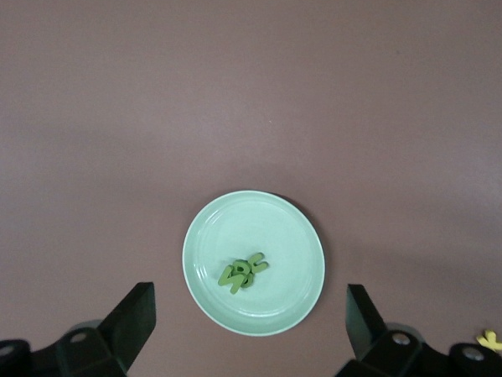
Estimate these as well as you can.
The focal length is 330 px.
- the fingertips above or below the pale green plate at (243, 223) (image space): below
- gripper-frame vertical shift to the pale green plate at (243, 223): down: 2.7 cm
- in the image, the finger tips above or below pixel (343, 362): above
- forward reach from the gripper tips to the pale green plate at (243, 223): 29.6 cm
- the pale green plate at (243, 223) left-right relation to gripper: left
